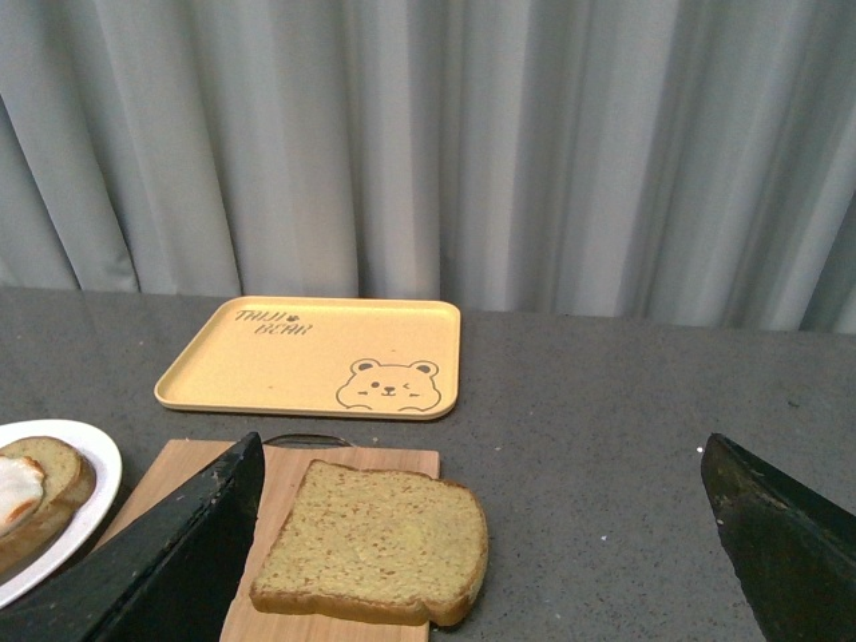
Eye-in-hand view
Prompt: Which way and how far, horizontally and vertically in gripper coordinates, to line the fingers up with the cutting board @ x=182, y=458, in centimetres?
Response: To line the gripper up with the cutting board @ x=182, y=458 in its own frame, it should move 21.9 cm to the left and 25.3 cm down.

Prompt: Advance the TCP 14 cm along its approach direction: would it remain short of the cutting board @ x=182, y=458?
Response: Yes.

